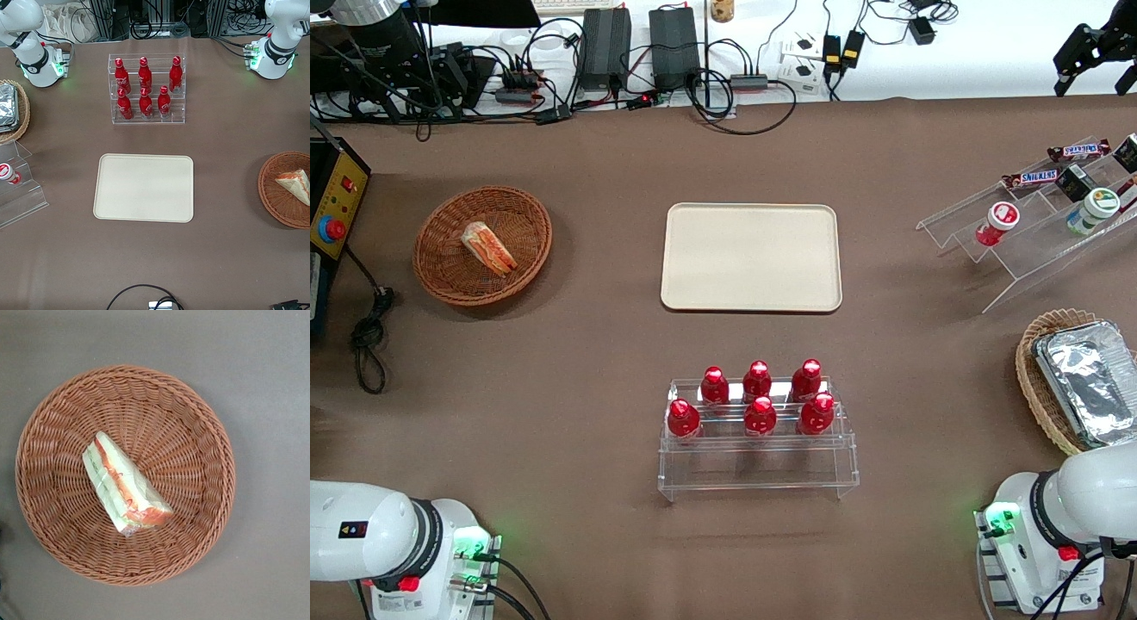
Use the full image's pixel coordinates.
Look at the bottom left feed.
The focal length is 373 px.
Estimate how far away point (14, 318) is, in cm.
50.3
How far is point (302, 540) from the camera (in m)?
0.560
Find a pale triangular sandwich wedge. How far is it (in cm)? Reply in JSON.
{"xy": [125, 483], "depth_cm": 44.7}
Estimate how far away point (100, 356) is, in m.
0.510
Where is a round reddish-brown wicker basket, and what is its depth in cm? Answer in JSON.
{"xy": [201, 539], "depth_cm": 51.3}
